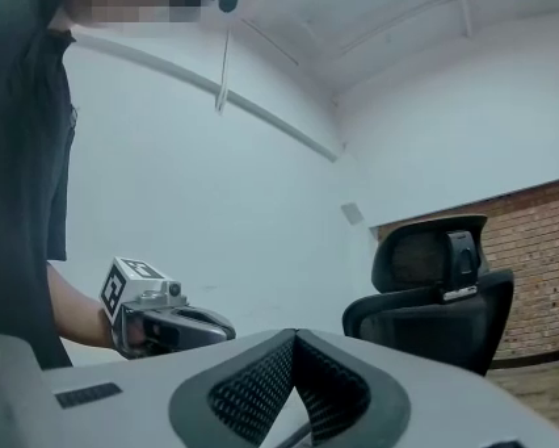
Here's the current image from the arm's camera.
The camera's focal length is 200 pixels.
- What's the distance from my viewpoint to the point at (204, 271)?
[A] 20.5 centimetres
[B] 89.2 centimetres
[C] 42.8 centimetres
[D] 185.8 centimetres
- B
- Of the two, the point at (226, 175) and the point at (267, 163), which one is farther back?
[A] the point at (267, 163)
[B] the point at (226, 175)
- A
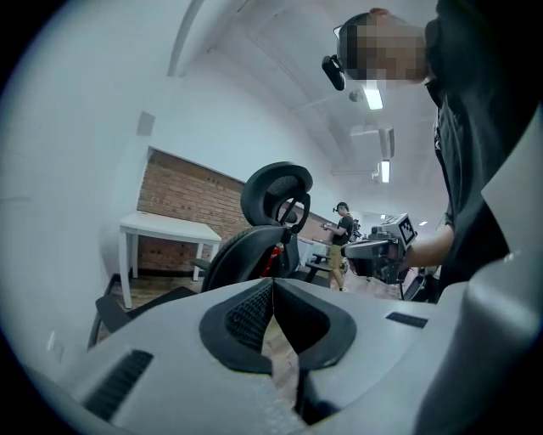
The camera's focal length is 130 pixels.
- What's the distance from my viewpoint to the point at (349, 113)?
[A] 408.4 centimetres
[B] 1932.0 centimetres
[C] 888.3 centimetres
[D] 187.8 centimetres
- D
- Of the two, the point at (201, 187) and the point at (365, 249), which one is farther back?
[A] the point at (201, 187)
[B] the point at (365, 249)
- A
